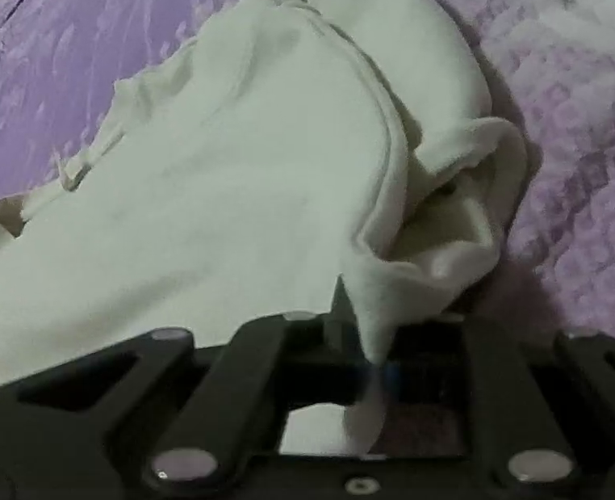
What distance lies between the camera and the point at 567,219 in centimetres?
14.9

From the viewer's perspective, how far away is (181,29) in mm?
409

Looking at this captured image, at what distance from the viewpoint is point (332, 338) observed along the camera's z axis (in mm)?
102

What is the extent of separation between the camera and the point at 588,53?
0.167 metres

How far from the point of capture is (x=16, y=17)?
1134 mm

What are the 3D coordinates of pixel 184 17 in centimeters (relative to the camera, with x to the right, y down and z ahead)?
(-9.5, -17.0, 41.8)

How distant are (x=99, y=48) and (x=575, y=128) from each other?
1.639 feet

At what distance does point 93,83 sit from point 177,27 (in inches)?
5.22

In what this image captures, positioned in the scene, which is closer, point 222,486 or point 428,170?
point 222,486

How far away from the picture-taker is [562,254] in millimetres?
146

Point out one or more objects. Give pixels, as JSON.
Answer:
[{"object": "white garment", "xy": [230, 179]}]

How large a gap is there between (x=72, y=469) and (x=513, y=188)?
0.129 metres

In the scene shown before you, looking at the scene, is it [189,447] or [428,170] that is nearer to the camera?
[189,447]

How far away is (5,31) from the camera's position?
3.749 feet

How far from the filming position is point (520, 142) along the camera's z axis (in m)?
0.153

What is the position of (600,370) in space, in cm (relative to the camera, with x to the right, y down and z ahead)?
(4.0, 1.8, 7.6)

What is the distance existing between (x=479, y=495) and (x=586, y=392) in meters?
0.027
